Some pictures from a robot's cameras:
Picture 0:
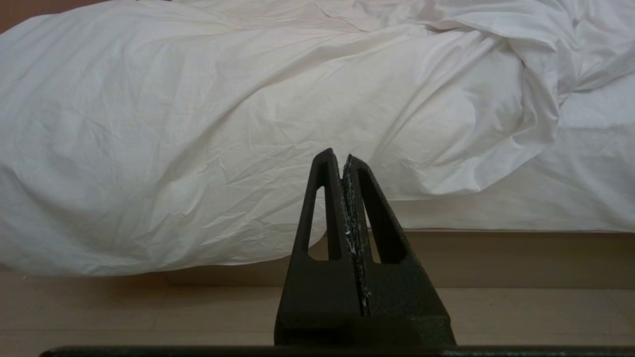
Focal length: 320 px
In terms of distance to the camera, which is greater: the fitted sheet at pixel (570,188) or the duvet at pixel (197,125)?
The fitted sheet is the farther one.
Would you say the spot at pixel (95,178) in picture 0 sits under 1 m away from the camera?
Yes.
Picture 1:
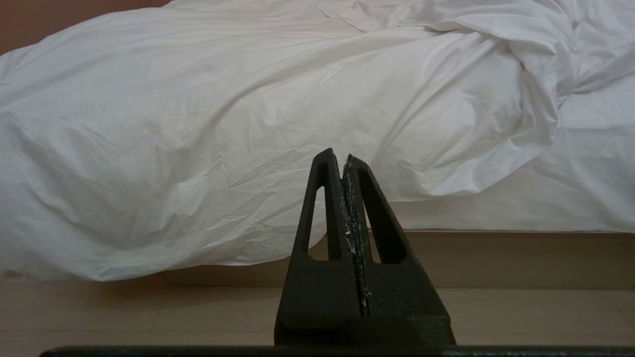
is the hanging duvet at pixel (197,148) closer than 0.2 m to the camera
No.
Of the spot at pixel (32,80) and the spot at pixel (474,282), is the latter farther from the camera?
Yes.
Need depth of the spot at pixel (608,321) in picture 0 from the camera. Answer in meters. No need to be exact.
Roughly 0.85 m from the viewpoint.
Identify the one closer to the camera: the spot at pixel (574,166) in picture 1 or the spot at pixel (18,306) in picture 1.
Going with the spot at pixel (574,166) in picture 1.
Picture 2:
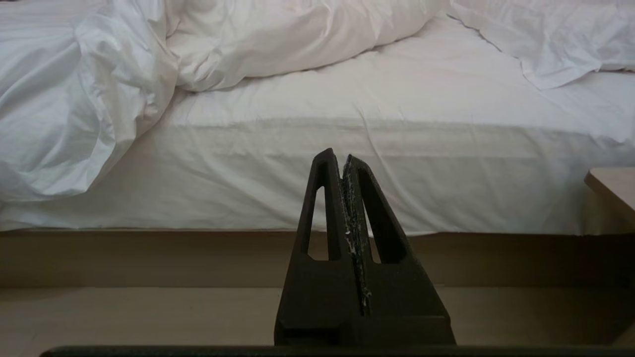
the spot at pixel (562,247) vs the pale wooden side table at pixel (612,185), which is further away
The spot at pixel (562,247) is further.
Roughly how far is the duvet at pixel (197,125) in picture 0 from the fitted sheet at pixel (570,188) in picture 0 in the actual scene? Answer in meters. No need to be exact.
About 0.64 m, straight-line.
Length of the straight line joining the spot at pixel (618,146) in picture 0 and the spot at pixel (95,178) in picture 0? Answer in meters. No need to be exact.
Best guess: 0.85 m.
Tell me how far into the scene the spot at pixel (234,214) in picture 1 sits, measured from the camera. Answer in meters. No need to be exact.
It's roughly 0.50 m from the lens.
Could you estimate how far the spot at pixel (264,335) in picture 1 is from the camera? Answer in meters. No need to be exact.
Close to 0.77 m.
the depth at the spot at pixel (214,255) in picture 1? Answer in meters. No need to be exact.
I'd say 0.54 m.
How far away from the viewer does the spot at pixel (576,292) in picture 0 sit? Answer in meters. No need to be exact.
0.89 m or so.
